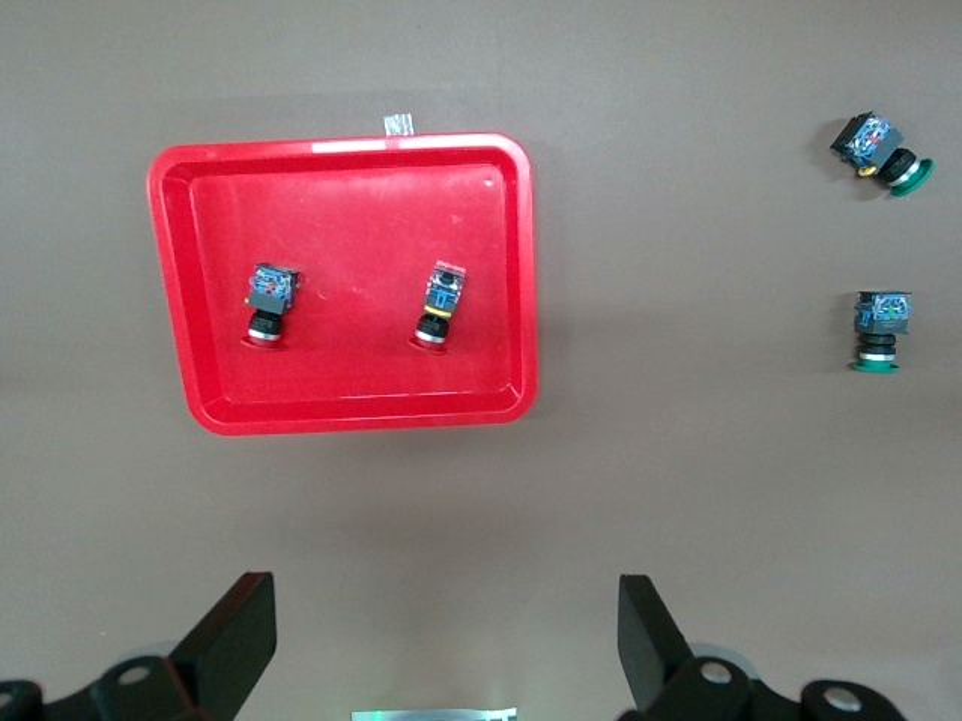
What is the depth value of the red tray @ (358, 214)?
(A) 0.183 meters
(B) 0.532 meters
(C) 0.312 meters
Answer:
(B) 0.532 meters
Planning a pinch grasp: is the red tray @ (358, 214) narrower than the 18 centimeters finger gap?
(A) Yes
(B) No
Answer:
(B) No
